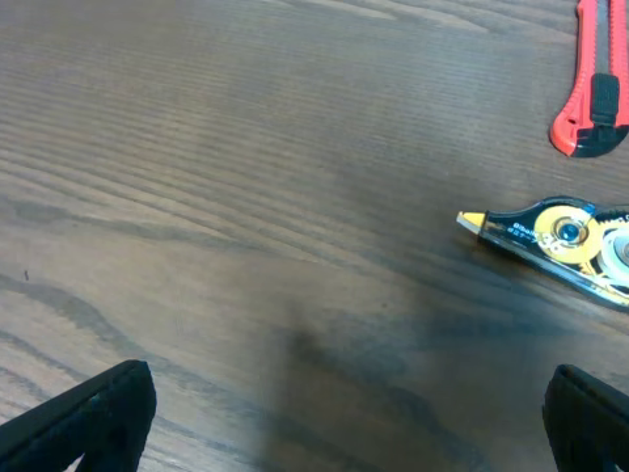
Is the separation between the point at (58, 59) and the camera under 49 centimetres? yes
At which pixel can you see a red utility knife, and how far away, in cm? (595, 79), 24.2 centimetres
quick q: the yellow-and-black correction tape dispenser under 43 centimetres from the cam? yes
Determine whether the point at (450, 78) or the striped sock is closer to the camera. I'd need a view that shows the striped sock, and this one doesn't.
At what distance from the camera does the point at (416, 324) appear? 20.0 centimetres
